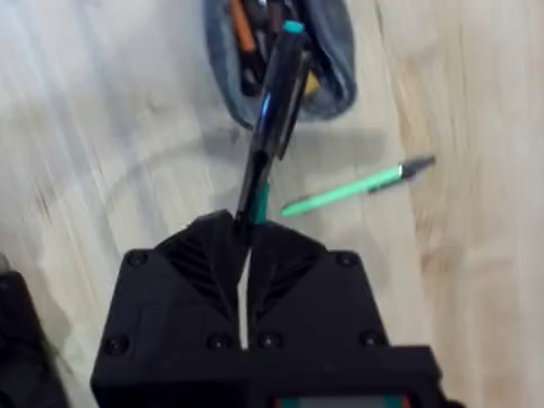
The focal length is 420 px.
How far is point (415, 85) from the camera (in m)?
0.365
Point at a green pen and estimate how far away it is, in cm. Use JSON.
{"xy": [399, 173], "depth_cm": 37.5}
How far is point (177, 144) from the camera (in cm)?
37.7
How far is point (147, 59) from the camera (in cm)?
36.1
